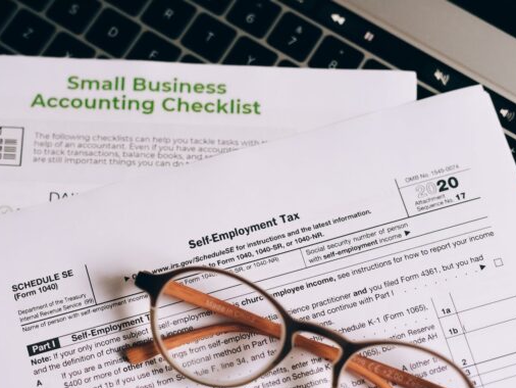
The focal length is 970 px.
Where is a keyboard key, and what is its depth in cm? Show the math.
Position in the image: (294, 37)
Edges: (270, 33), (317, 41)
Size in the image = sqrt((317 - 270)^2 + (41 - 33)^2) = 48 px
Physical size: about 1.7 cm
Distance = focal length * physical size / size in the image = 970 * 1.7 / 48 = 34.4 cm
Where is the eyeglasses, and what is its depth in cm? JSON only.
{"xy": [361, 377], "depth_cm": 32.0}
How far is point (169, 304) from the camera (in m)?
0.327
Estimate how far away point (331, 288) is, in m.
0.325
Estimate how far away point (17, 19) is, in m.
0.343
